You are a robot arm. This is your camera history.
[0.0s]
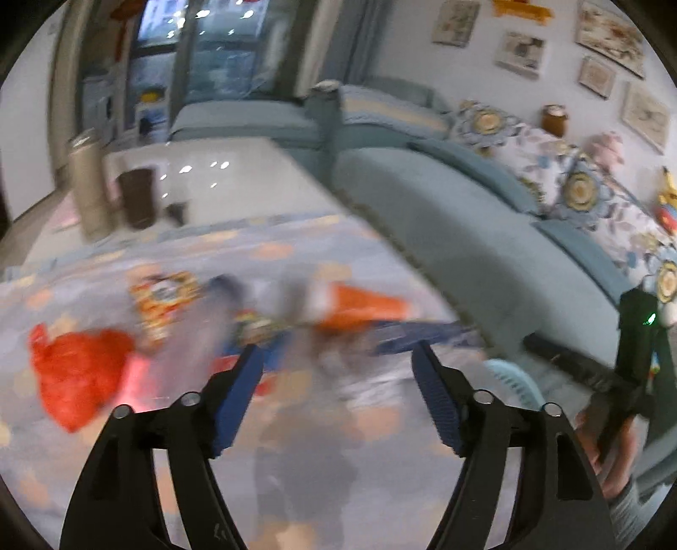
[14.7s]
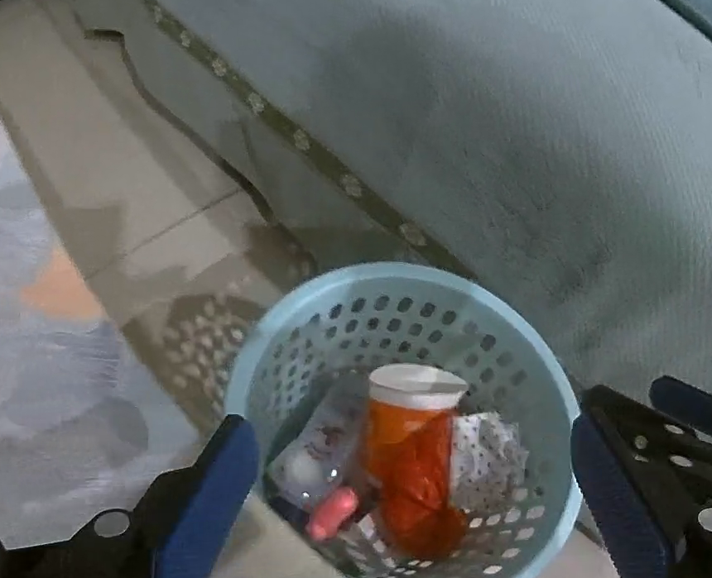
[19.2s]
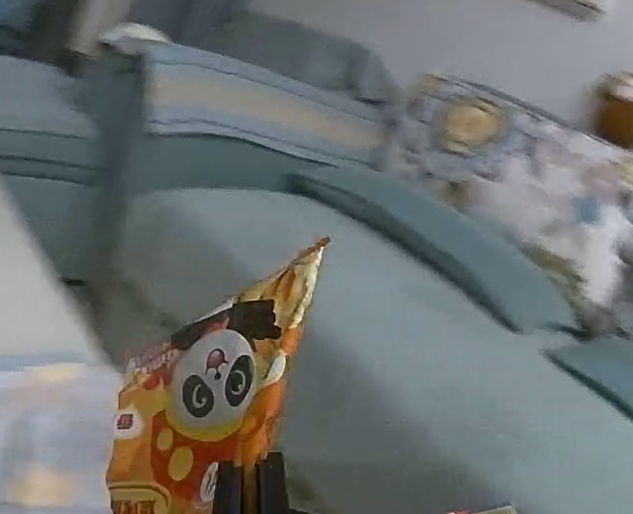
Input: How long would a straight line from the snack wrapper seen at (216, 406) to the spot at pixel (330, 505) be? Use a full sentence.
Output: Taking depth into account, the snack wrapper seen at (216, 406) and the spot at pixel (330, 505) are 66.1 cm apart.
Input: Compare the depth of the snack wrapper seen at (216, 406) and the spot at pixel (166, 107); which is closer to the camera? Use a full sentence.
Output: Comparing the snack wrapper seen at (216, 406) and the spot at pixel (166, 107), the smaller distance from the camera belongs to the snack wrapper seen at (216, 406).
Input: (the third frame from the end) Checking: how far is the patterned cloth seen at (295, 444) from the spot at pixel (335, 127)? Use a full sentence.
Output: The estimated distance from the spot at pixel (335, 127) to the patterned cloth seen at (295, 444) is 111.7 cm.
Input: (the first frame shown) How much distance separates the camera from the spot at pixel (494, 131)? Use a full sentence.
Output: The distance between the lens and the spot at pixel (494, 131) is 90.8 cm.
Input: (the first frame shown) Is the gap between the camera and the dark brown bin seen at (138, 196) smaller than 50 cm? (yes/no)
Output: yes
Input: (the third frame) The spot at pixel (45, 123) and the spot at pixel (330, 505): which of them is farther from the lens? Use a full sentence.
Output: Of the spot at pixel (45, 123) and the spot at pixel (330, 505), the one farther from the camera is the spot at pixel (45, 123).
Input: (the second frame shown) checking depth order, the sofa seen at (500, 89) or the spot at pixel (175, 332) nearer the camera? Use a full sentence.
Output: Between the sofa seen at (500, 89) and the spot at pixel (175, 332), the one that comes first in depth is the sofa seen at (500, 89).
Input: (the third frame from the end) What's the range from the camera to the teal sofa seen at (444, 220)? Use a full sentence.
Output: Looking through the camera, the teal sofa seen at (444, 220) is about 65.6 cm away.
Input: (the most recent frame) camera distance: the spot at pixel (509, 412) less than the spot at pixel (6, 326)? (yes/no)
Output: no
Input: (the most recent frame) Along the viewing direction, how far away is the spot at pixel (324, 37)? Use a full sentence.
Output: Relative to the camera, the spot at pixel (324, 37) sits at a depth of 188.4 cm.
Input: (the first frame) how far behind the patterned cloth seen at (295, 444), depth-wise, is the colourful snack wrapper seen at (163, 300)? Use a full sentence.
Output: Compared with the patterned cloth seen at (295, 444), the colourful snack wrapper seen at (163, 300) is farther from the lens by 5.3 cm.
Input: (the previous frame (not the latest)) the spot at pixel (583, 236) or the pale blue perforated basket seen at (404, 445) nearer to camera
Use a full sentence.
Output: Of the spot at pixel (583, 236) and the pale blue perforated basket seen at (404, 445), nearest the camera position is the spot at pixel (583, 236).
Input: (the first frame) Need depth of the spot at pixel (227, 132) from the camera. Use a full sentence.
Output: The scene depth at the spot at pixel (227, 132) is 86.5 cm.
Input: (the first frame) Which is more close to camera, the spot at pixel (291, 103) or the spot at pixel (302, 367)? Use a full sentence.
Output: Of the spot at pixel (291, 103) and the spot at pixel (302, 367), the camera is closer to the spot at pixel (302, 367).
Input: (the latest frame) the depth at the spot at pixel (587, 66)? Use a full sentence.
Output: In camera coordinates, the spot at pixel (587, 66) has a depth of 139.9 cm.
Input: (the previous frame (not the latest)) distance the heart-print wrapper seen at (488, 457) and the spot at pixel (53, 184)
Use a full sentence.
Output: The 3D distance between the heart-print wrapper seen at (488, 457) and the spot at pixel (53, 184) comes to 69.1 cm.
